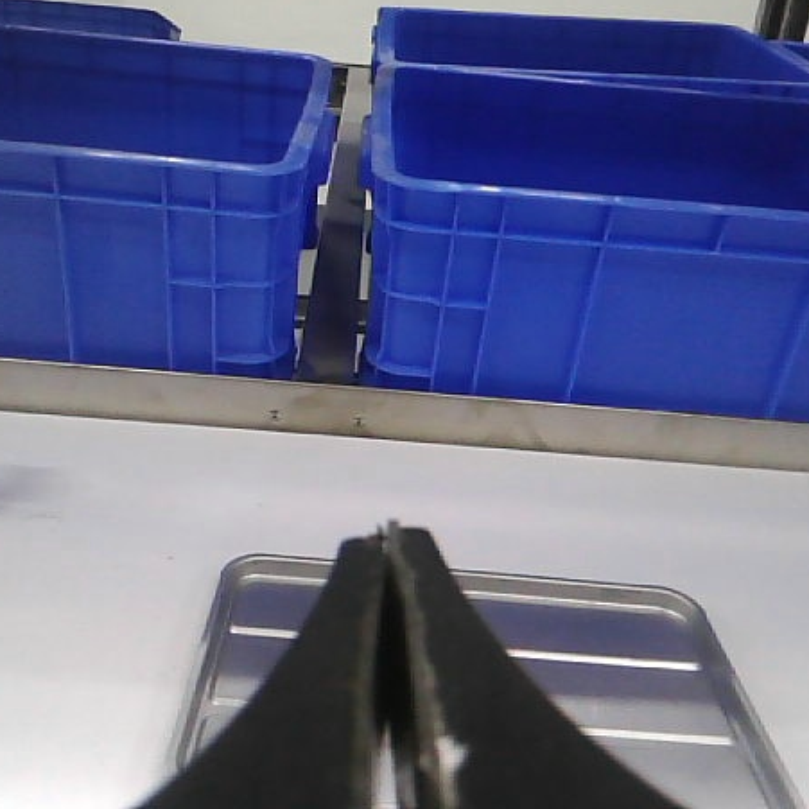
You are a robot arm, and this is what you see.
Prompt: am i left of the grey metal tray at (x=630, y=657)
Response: yes

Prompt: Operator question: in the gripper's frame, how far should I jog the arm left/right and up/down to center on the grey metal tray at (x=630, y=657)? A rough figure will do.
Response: The gripper should go 12cm right and 20cm down.

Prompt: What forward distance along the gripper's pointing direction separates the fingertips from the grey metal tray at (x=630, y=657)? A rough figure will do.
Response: Looks like 24cm.

